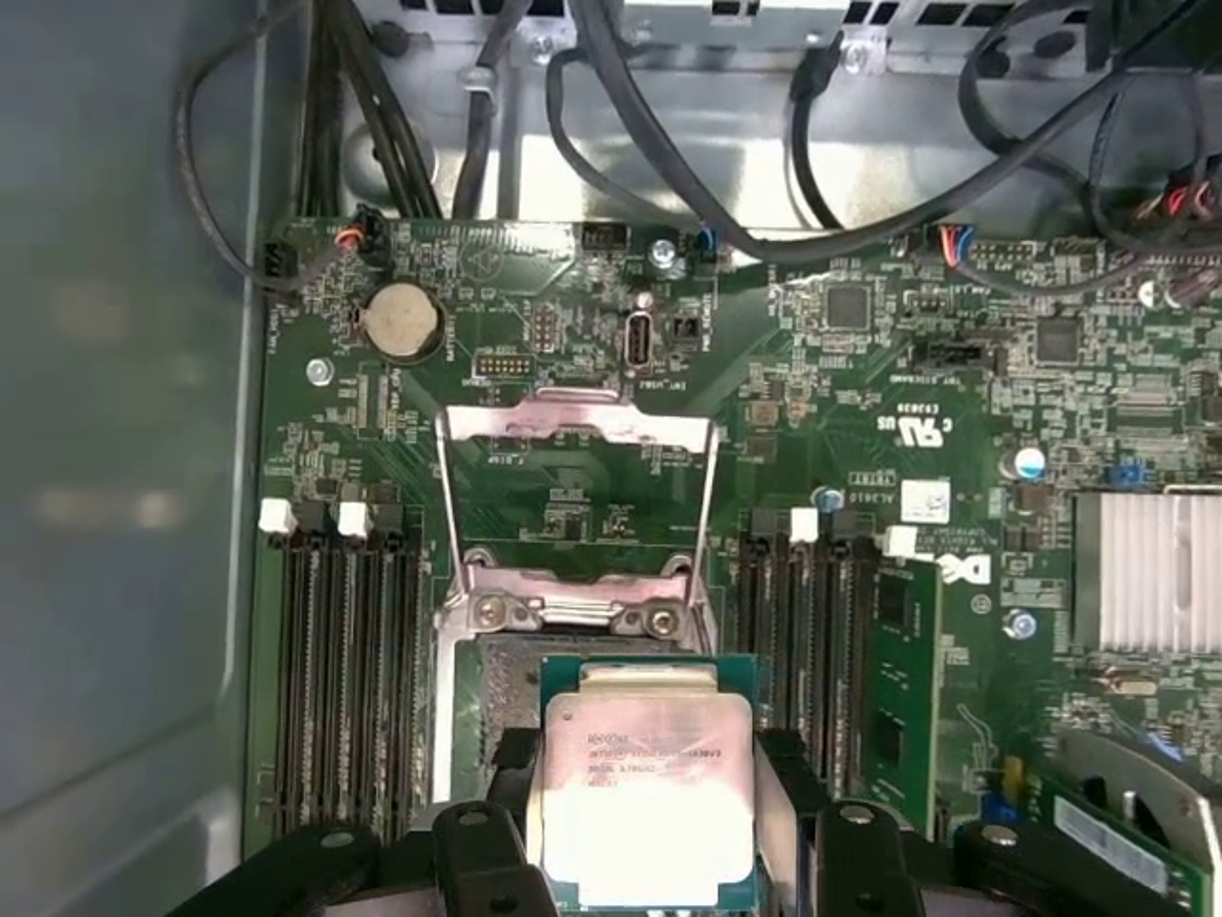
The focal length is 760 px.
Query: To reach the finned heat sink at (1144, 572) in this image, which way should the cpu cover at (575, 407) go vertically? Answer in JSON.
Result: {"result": "down"}
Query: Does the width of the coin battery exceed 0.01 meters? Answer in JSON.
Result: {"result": true}
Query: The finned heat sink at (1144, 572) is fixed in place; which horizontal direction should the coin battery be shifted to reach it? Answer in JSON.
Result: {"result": "right"}
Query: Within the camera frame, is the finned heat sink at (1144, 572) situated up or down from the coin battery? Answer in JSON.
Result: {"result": "down"}
